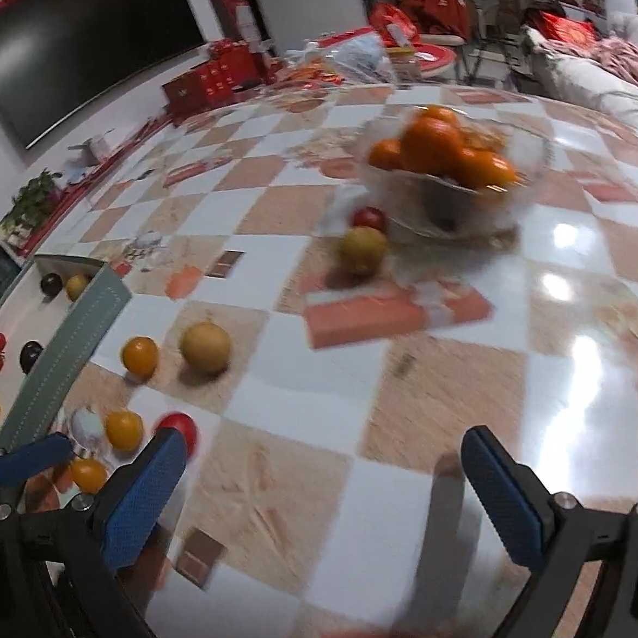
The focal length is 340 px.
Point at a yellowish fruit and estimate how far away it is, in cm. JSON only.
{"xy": [205, 343], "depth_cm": 15.3}
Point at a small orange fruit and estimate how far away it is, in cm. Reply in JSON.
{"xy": [432, 144], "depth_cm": 15.0}
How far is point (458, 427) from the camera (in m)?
0.12
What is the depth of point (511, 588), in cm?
8.2
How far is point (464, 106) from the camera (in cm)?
28.8
